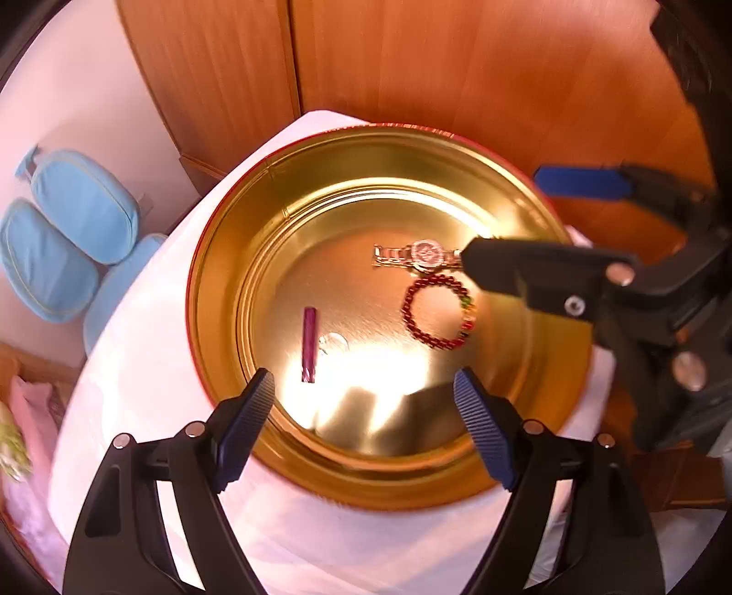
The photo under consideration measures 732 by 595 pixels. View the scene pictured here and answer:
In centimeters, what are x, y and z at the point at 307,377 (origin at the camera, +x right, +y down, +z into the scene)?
(-4.2, 5.8, 20.2)

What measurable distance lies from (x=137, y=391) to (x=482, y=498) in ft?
1.041

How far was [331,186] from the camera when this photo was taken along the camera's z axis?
242mm

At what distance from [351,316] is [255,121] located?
52.2cm

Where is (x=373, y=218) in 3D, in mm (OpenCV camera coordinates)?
(9, -75, 251)

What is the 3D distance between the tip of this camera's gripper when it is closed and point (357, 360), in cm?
7.8

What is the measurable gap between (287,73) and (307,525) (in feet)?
1.881

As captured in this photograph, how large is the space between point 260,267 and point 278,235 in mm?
33

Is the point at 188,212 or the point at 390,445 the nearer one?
the point at 390,445

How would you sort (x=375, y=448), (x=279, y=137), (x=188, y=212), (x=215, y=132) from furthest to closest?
1. (x=188, y=212)
2. (x=215, y=132)
3. (x=279, y=137)
4. (x=375, y=448)

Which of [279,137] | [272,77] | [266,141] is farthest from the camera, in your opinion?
[266,141]

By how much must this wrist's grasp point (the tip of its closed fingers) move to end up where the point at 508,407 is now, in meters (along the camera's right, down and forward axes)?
(0.051, 0.003, -0.047)

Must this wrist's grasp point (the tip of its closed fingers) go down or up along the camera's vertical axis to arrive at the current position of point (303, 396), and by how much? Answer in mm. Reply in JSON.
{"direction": "down", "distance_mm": 36}

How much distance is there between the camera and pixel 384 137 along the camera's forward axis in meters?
0.206

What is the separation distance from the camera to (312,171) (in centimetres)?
21.9

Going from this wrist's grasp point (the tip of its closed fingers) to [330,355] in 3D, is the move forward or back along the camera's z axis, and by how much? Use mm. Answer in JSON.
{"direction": "forward", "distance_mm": 78}

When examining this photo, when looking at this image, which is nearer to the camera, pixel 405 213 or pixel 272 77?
pixel 405 213

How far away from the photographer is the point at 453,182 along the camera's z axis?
0.231m

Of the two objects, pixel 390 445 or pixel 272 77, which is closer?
pixel 390 445

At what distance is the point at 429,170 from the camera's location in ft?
0.752

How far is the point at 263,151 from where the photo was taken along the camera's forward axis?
0.299 m

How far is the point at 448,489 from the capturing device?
12.6cm

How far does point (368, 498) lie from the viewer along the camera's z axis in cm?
11.1

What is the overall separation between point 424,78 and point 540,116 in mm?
152

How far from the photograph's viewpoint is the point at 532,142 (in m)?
0.258

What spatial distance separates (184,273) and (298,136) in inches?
8.60

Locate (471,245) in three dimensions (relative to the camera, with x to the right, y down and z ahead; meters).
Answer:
(0.032, -0.016, 0.077)
